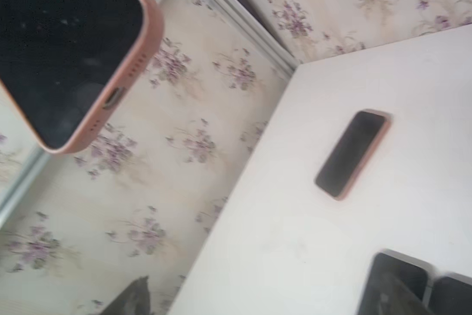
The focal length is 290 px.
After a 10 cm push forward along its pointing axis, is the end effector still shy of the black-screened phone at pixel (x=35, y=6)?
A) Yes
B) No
B)
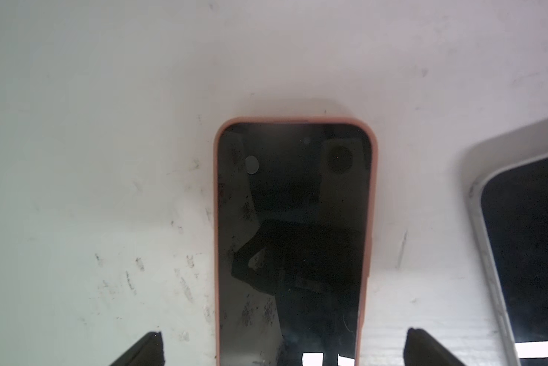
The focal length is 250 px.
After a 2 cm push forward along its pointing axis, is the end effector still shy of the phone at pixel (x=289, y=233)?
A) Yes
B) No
A)
